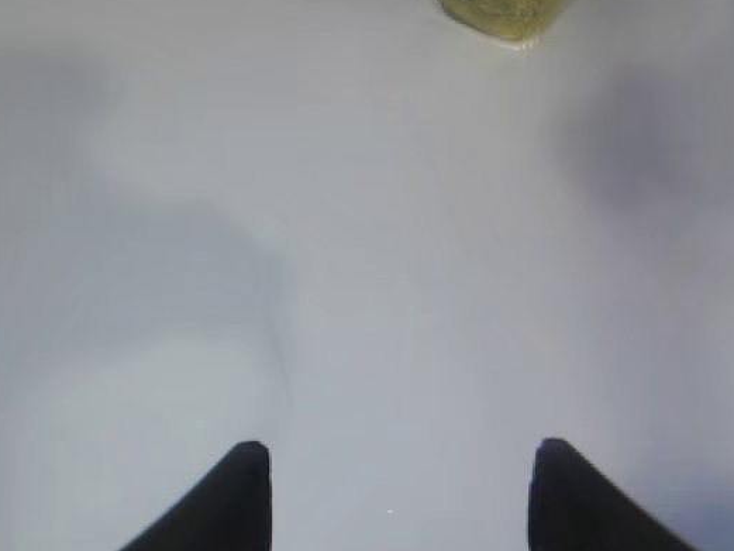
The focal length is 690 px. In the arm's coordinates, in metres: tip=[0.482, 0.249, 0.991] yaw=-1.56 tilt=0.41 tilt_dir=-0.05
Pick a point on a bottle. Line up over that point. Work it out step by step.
Bottle: at (507, 14)
Where the gripper would land: (381, 388)
Offset right in the image ~ 0.061 m
Offset up in the image ~ 0.185 m
Image right, in the arm's axes = (cos(yaw), sin(yaw)) = (cos(-1.56), sin(-1.56)) = (0.011, -1.000)
Image up, in the arm's axes = (-sin(yaw), cos(yaw)) = (1.000, 0.011)
Move = offset right * image right + offset up * image up = 0.061 * (0.011, -1.000) + 0.185 * (1.000, 0.011) = (0.186, -0.059) m
New position = tip + move = (0.482, 0.249) + (0.186, -0.059) = (0.668, 0.190) m
Length of the move = sqrt(0.186**2 + (-0.059)**2) = 0.195 m
Lined up before the move (within 0.02 m)? 0.195 >= 0.02, so no
